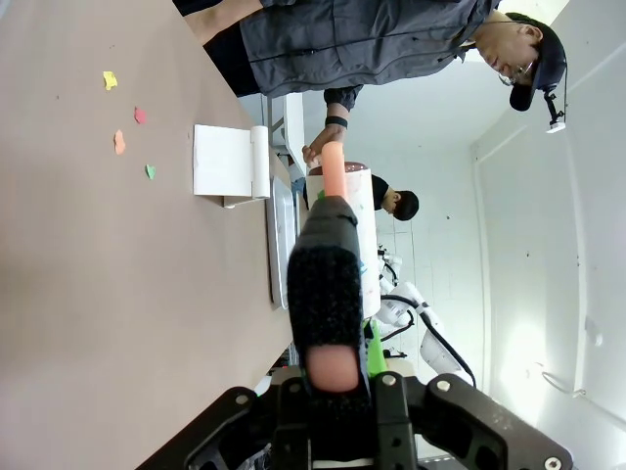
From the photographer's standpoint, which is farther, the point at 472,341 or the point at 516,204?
the point at 472,341

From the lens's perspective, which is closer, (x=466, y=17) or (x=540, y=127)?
(x=466, y=17)

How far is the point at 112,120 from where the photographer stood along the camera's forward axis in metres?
0.269

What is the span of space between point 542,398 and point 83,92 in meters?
3.502

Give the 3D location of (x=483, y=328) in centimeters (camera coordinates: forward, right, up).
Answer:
(399.8, 202.6, -93.5)

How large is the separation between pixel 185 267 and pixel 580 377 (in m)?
2.863

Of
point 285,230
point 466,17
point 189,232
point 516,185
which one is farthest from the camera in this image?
point 516,185

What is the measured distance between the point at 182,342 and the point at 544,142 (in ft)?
10.458

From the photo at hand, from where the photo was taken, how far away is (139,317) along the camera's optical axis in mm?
310

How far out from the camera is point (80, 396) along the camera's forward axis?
209mm

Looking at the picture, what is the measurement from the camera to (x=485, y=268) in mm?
3978

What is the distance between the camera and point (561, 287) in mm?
2399

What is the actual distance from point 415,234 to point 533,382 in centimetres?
227.4

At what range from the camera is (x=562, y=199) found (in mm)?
2352

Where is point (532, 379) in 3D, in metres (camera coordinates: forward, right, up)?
(2.770, 2.000, -1.190)

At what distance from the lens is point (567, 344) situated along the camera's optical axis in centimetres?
228.0

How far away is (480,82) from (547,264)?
1787mm

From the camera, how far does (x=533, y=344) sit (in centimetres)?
280.9

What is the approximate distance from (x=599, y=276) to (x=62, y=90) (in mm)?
2776

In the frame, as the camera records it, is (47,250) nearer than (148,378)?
Yes

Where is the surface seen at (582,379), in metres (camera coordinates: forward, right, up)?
(2.026, 1.975, -0.951)

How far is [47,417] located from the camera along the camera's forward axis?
0.169 m

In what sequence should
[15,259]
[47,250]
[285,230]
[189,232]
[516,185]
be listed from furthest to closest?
1. [516,185]
2. [285,230]
3. [189,232]
4. [47,250]
5. [15,259]
